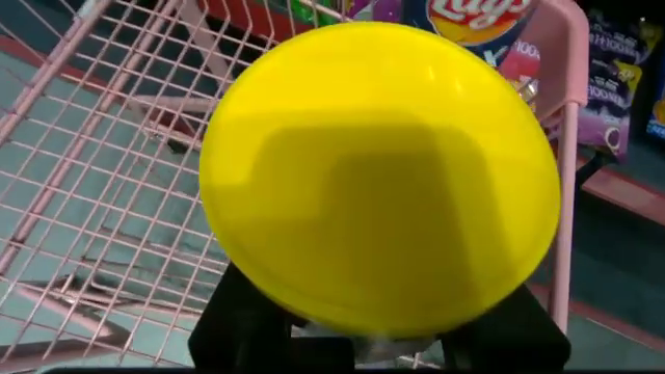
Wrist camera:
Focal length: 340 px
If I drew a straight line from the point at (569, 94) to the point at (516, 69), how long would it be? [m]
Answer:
0.293 m
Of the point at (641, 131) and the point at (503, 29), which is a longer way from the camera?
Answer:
the point at (641, 131)
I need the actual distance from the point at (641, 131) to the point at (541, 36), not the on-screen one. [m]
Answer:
0.382 m
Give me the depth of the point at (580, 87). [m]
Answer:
0.195 m
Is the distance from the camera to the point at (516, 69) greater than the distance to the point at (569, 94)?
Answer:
yep
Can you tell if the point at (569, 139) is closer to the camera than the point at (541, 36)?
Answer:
yep
